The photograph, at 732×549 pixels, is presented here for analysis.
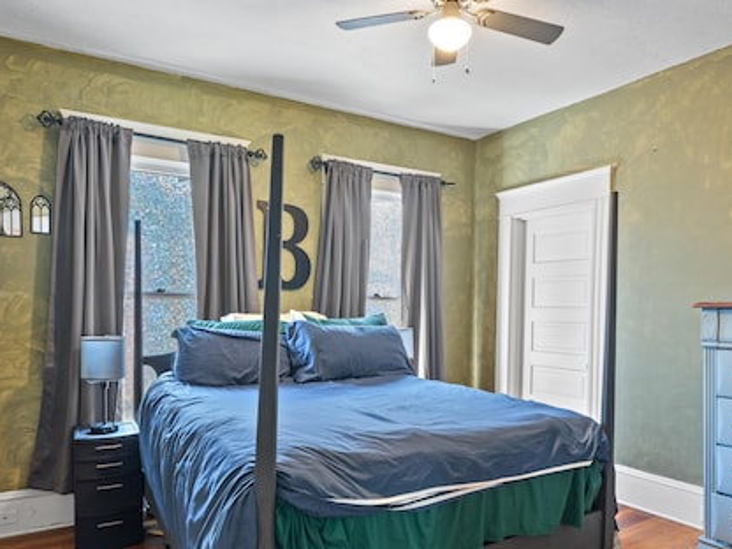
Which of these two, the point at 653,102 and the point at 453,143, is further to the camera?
the point at 453,143

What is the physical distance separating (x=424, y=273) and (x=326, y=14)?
2051mm

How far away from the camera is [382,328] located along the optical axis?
11.7 feet

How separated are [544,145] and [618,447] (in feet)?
7.09

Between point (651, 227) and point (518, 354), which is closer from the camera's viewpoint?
point (651, 227)

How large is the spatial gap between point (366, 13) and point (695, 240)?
7.10 ft

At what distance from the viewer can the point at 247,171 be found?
375 cm

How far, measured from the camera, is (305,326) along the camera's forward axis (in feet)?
11.0

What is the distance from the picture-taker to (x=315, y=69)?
355 centimetres

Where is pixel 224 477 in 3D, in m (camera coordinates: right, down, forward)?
(-0.40, 0.58, 1.65)

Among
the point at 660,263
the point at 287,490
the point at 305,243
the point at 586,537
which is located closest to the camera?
the point at 287,490

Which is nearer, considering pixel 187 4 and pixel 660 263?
pixel 187 4

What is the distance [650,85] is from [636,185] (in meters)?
0.59

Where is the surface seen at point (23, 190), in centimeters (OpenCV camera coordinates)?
(-183, -44, 323)

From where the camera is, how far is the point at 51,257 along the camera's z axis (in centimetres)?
325

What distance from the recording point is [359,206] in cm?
418

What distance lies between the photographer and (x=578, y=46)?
3137 millimetres

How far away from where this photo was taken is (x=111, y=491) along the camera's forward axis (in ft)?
9.31

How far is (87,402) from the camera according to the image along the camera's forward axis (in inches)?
125

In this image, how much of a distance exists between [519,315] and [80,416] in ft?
10.1

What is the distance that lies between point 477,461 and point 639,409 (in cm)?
202

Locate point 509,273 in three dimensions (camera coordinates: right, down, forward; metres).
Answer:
(1.12, 0.00, 4.49)

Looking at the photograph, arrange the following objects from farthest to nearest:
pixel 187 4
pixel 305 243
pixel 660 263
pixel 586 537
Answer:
pixel 305 243, pixel 660 263, pixel 187 4, pixel 586 537
